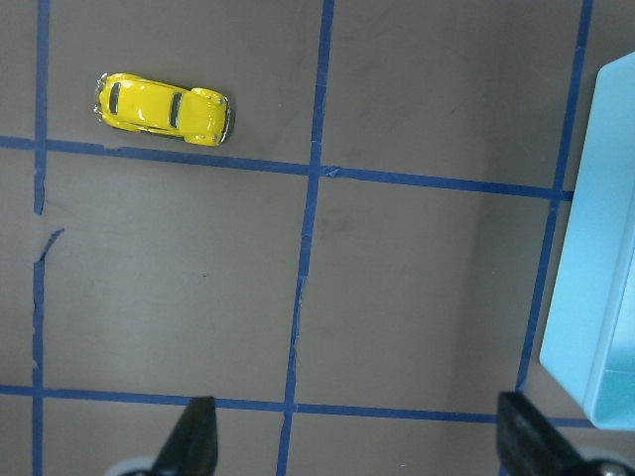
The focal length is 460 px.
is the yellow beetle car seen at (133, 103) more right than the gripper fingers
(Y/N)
N

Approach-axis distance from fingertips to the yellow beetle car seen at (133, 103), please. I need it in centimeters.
23.5 centimeters

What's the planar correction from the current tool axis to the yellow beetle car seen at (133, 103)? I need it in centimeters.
16.7 centimeters left, 14.9 centimeters up

